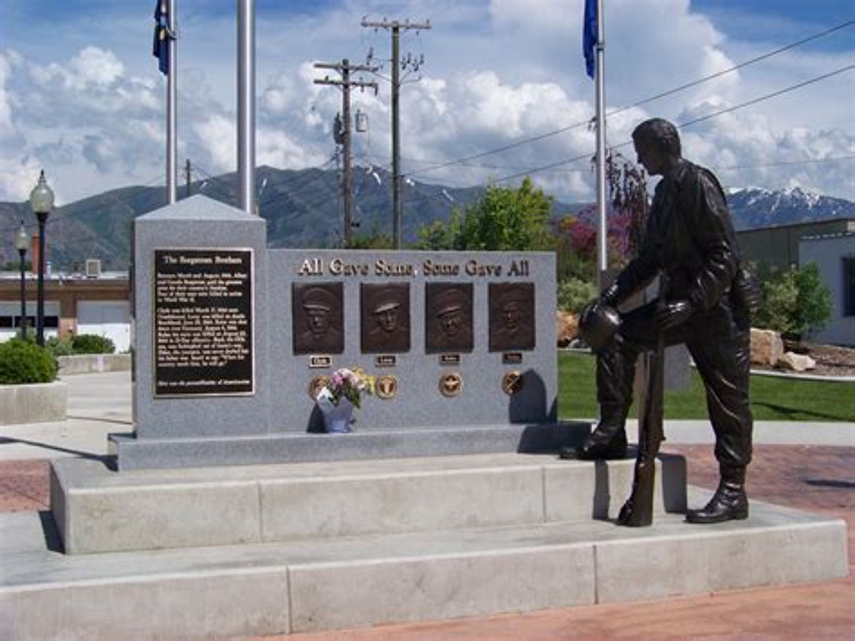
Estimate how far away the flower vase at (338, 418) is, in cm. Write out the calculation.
Endpoints: (318, 408), (354, 408)
Real size ≈ 27.2 cm
Size in the image = 354 - 318 = 36 px
Focal length ≈ 1190 px
Depth = focal length · real size / size in the image = 1190 · 27.2 / 36 = 899.1 cm
